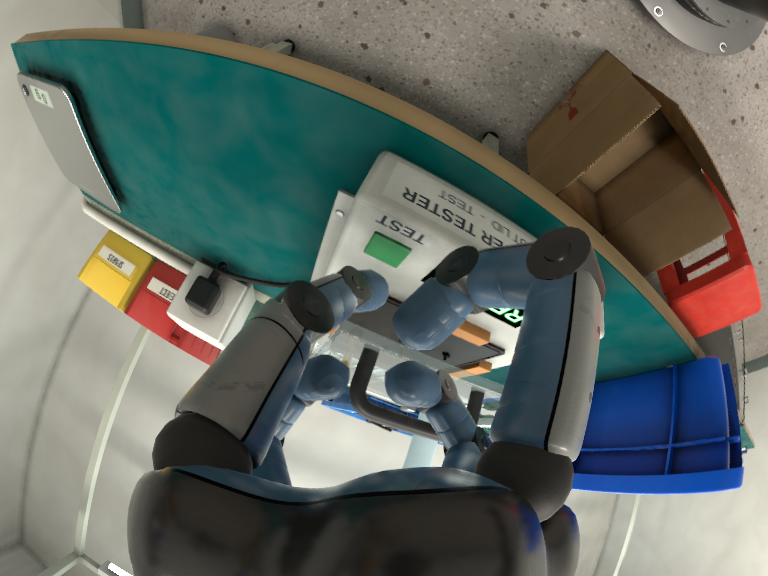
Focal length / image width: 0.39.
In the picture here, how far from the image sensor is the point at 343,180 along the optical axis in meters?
0.171

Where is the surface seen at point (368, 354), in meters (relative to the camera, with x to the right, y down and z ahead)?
(-0.009, 0.038, 0.169)

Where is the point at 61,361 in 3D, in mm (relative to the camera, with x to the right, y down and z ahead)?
(-1704, 388, 876)

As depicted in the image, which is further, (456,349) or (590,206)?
(590,206)

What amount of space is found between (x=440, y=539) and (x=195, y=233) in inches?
14.78

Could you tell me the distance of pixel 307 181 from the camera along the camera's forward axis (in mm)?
180

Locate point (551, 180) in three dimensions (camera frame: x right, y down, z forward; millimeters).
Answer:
(354, -227, 535)

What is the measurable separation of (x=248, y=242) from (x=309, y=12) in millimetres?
823

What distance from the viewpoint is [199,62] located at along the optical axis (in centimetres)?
11.1

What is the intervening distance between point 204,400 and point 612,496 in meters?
3.280

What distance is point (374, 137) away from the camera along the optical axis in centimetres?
13.7

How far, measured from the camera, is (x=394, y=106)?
13.3 cm

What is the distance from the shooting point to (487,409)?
0.599m

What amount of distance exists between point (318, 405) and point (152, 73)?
1.410 metres

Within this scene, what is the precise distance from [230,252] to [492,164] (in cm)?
29.5

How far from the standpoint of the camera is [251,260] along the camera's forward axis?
315mm

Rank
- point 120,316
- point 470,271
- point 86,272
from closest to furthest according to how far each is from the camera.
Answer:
point 470,271 < point 86,272 < point 120,316

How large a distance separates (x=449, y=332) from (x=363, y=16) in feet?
2.987

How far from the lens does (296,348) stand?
6.7 cm

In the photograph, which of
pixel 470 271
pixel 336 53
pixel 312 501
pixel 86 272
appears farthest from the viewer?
pixel 336 53

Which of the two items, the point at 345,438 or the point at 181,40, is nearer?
the point at 181,40

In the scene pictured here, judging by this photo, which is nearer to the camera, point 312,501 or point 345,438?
point 312,501

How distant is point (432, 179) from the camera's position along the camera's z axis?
0.463 ft
